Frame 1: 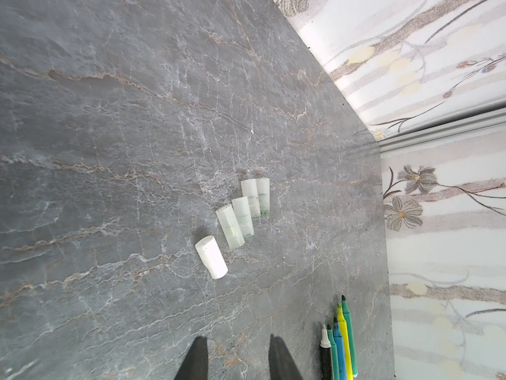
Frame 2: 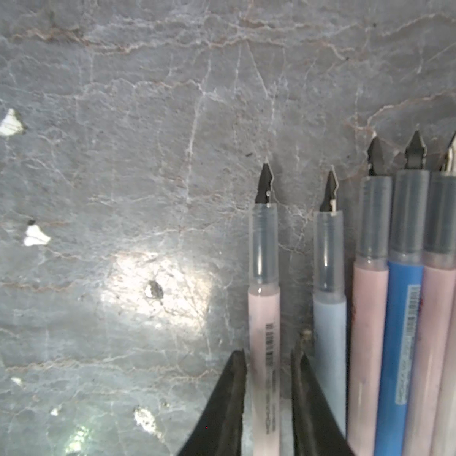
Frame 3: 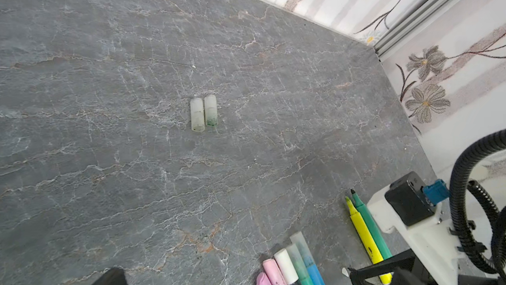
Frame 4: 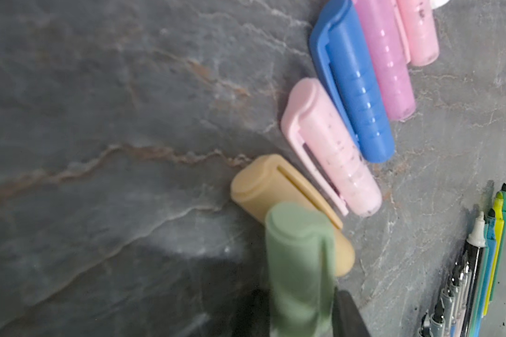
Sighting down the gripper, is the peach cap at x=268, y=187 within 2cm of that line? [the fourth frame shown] no
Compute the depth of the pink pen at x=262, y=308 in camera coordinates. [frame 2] 9.2cm
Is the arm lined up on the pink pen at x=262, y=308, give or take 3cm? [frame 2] yes
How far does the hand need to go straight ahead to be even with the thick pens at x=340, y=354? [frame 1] 16.5cm
